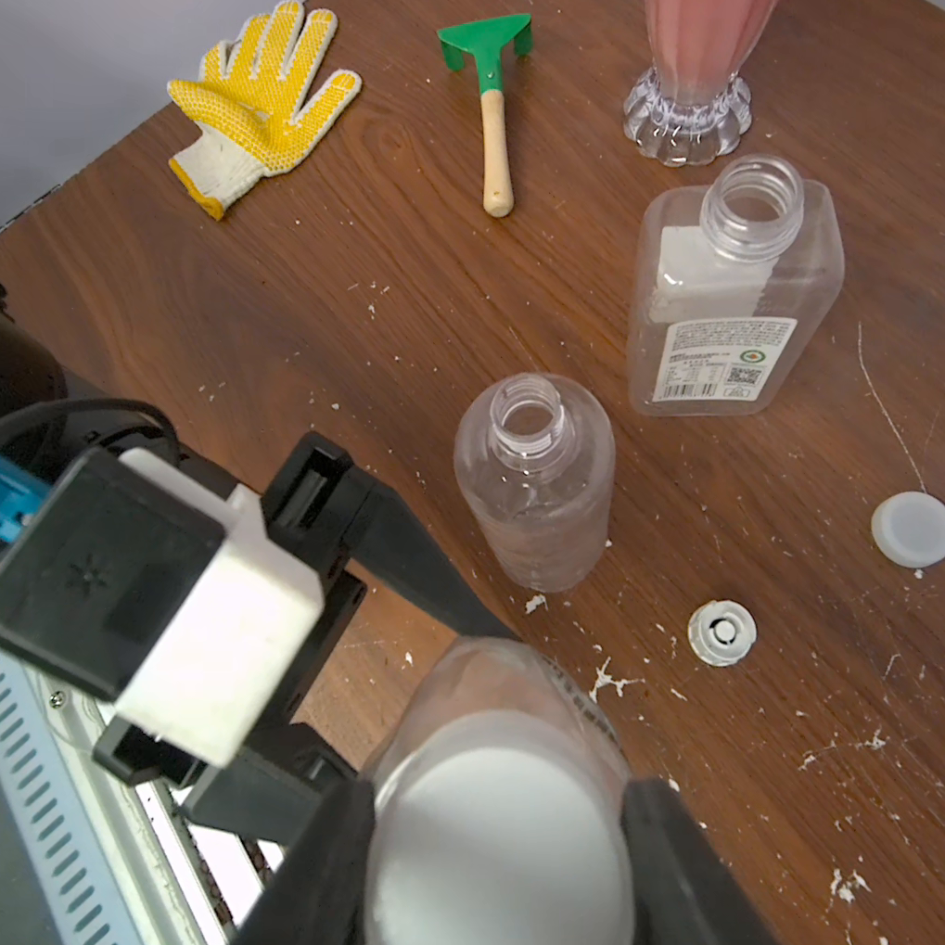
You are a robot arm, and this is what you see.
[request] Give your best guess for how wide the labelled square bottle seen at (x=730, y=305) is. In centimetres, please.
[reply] 9.5 centimetres
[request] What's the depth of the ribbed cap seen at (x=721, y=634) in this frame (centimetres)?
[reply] 34.9 centimetres
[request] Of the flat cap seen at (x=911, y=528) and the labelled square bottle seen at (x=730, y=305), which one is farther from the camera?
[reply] the flat cap
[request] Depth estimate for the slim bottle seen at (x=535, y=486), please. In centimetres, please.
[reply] 25.9 centimetres
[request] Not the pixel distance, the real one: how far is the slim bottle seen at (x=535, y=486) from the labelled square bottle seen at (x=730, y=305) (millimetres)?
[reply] 131 millimetres
